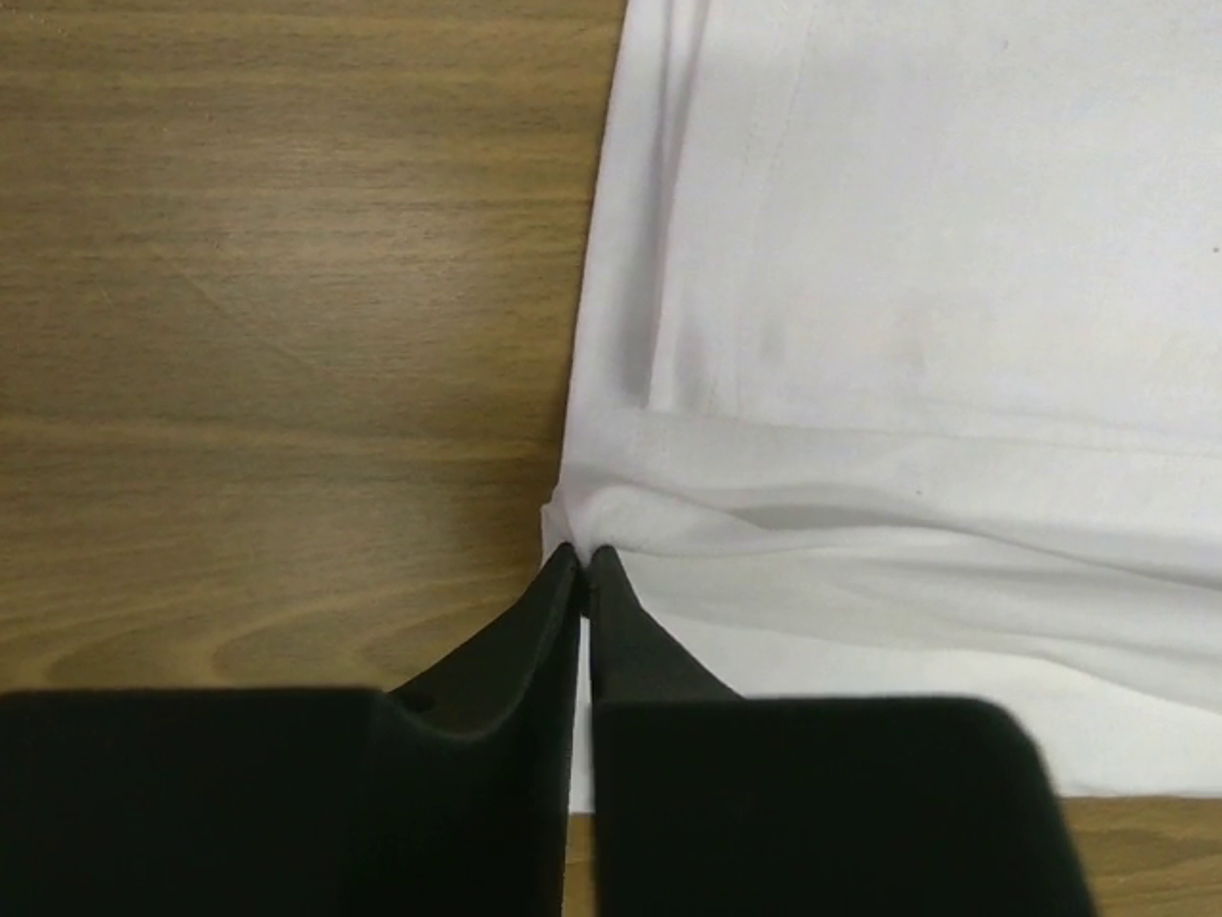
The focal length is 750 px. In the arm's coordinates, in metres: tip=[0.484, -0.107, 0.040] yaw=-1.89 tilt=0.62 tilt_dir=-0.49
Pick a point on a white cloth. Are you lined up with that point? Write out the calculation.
White cloth: pixel (892, 440)
Going straight down, the gripper lands at: (578, 535)
Offset right in the picture: about 0.072 m
Offset up in the picture: about 0.018 m
Picture right, in the arm's axes = (cos(yaw), sin(yaw)) = (cos(-1.89), sin(-1.89)) = (-0.314, -0.949)
Picture up, in the arm's axes = (-sin(yaw), cos(yaw)) = (0.949, -0.314)
Move = offset right * picture right + offset up * picture up = 0.072 * (-0.314, -0.949) + 0.018 * (0.949, -0.314) = (-0.006, -0.074) m
New position = tip + move = (0.484, -0.107) + (-0.006, -0.074) = (0.478, -0.181) m
Distance to move = sqrt((-0.006)^2 + (-0.074)^2) = 0.074 m
Lined up (within 0.02 m)? 0.074 >= 0.02, so no
